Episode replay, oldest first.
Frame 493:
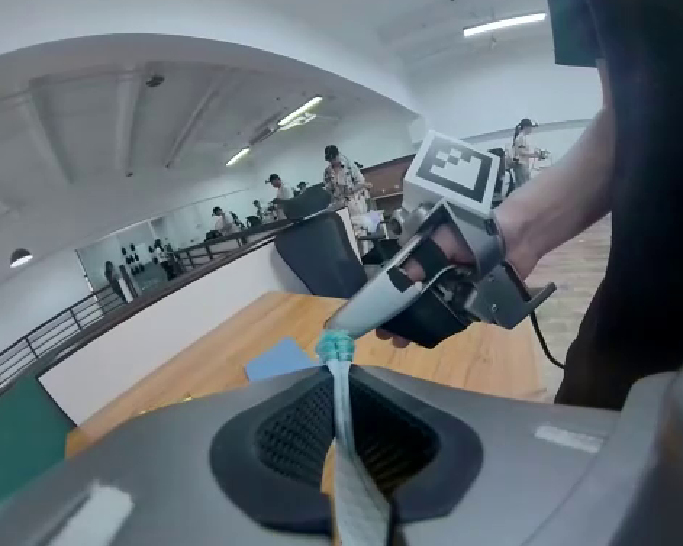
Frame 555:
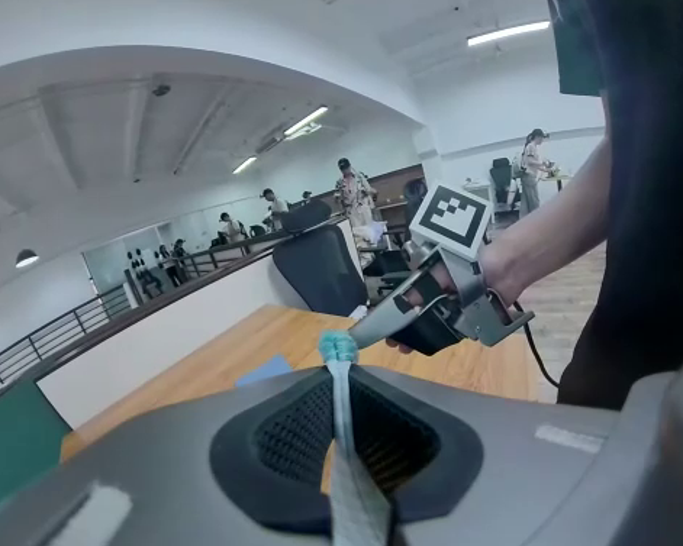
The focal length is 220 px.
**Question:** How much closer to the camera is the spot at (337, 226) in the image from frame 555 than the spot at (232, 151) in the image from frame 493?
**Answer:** 397.3 cm

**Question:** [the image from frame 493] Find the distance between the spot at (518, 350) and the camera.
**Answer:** 35.5 cm

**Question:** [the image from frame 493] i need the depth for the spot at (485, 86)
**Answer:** 254.8 cm

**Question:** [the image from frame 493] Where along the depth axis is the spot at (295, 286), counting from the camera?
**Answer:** 113.3 cm

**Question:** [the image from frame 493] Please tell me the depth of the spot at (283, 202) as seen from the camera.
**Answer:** 96.6 cm

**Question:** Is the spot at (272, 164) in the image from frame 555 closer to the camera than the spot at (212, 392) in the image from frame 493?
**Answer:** no

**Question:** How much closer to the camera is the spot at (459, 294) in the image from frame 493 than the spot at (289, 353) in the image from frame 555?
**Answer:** 44.5 cm

